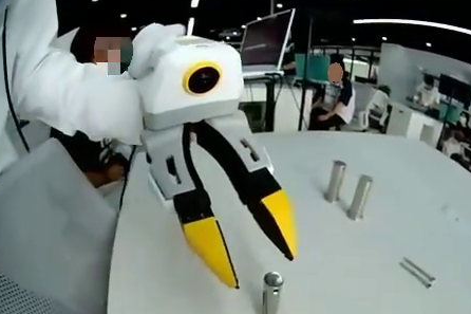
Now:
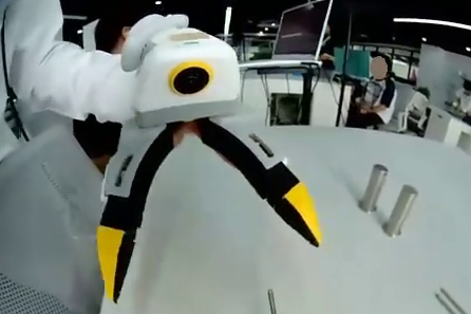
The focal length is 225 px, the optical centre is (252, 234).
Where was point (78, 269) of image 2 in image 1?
[79, 274]
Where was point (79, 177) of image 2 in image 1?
[73, 189]
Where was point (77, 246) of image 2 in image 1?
[76, 253]
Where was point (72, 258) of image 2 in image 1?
[72, 264]
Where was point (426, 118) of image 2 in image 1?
[387, 115]
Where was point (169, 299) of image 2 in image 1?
[170, 288]
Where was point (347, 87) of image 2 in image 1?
[309, 91]
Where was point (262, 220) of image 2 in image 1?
[241, 216]
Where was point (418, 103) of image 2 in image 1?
[379, 101]
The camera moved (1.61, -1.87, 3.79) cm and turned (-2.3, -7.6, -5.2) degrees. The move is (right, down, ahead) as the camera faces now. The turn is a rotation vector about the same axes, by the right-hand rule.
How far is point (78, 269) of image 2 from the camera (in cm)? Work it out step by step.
Same point in image 1: (79, 274)
Lens distortion: too large to triangulate
Depth ~ 19.6 cm
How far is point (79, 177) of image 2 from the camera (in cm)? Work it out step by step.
Same point in image 1: (73, 189)
Lens distortion: too large to triangulate
Depth ~ 21.9 cm
